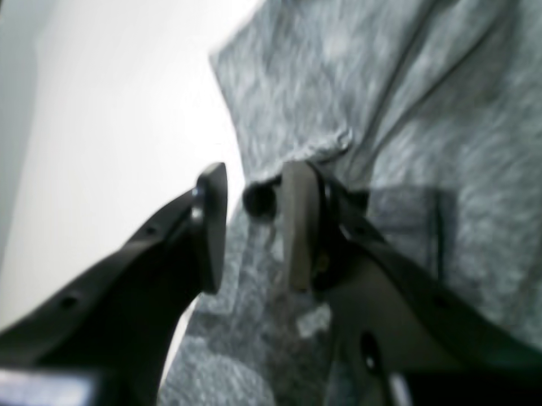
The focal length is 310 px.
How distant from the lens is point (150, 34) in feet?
0.680

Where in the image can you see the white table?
(111, 112)

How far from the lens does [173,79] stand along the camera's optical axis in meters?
0.190

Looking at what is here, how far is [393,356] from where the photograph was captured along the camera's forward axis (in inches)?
2.52

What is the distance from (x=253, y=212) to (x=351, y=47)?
2.92 inches

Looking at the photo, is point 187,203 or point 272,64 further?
point 272,64

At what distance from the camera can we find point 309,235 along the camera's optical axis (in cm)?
8.6

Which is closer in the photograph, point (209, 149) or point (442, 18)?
point (442, 18)

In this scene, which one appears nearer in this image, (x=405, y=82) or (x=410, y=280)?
(x=410, y=280)

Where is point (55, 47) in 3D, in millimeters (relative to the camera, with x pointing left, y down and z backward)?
(216, -156, -300)

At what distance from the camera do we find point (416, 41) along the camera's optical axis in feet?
0.342

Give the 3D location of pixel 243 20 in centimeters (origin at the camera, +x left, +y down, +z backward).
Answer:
(1.5, -9.4, -15.9)

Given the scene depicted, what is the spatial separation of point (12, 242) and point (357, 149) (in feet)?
1.295

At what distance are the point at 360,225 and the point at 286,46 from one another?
8.6 cm

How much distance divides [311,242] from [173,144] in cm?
13.2

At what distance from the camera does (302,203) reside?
8.9 centimetres

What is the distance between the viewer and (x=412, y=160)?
95 millimetres

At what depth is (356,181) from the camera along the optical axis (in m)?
0.108
